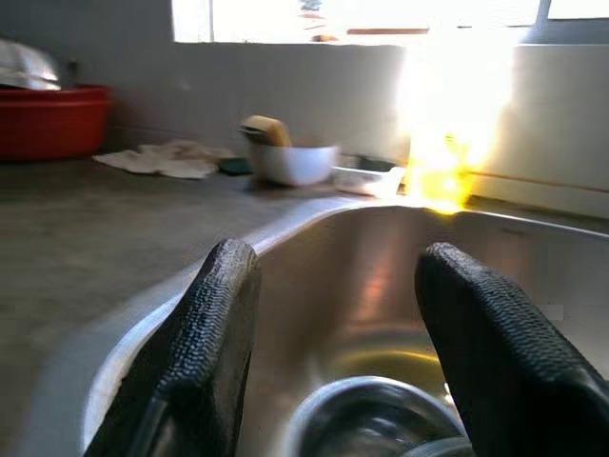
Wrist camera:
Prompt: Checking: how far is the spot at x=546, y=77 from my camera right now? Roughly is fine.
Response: 46 centimeters

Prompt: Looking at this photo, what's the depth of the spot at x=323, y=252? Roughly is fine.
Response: 44 centimeters

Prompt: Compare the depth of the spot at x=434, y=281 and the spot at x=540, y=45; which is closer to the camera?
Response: the spot at x=434, y=281

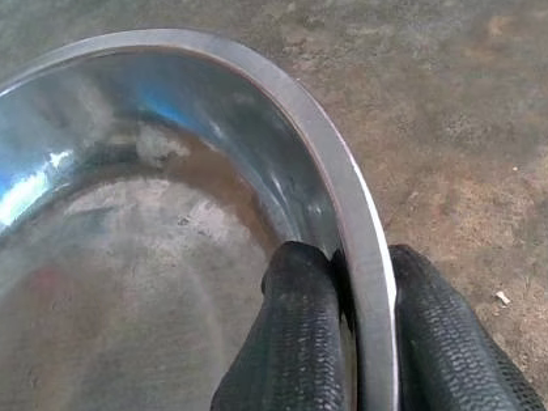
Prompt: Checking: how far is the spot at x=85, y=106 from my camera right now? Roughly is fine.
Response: 16 centimeters

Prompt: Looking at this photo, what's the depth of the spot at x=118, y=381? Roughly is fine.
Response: 13 centimeters

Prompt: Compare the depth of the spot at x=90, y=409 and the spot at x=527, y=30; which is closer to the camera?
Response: the spot at x=90, y=409

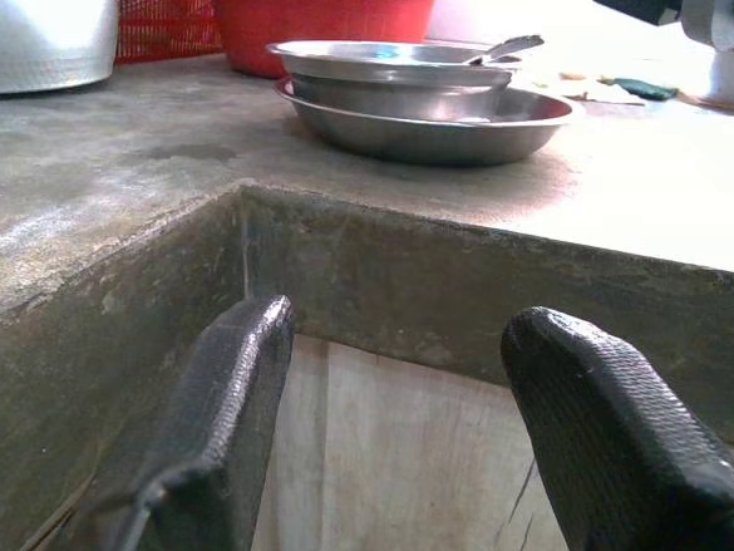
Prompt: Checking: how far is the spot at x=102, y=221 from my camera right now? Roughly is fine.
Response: 19 centimeters

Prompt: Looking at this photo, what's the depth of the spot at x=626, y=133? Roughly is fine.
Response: 39 centimeters

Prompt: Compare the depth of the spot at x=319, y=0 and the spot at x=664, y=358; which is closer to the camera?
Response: the spot at x=664, y=358

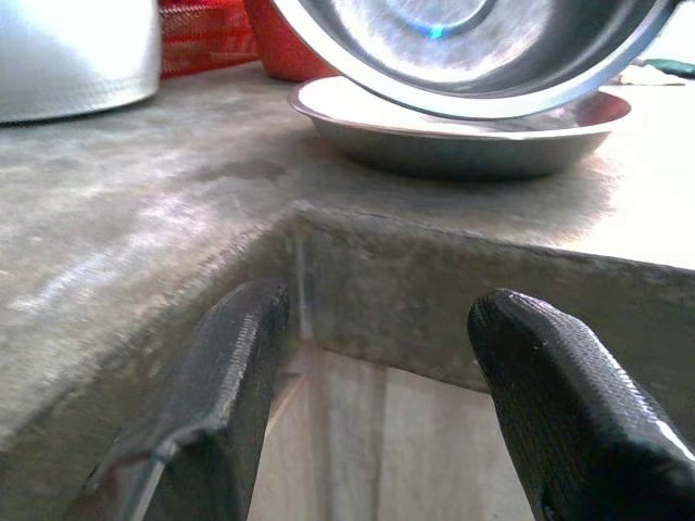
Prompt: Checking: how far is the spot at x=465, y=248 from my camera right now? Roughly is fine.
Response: 16 centimeters

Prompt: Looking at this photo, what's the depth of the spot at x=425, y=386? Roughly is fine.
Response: 23 centimeters

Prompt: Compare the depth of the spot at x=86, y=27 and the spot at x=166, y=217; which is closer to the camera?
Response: the spot at x=166, y=217

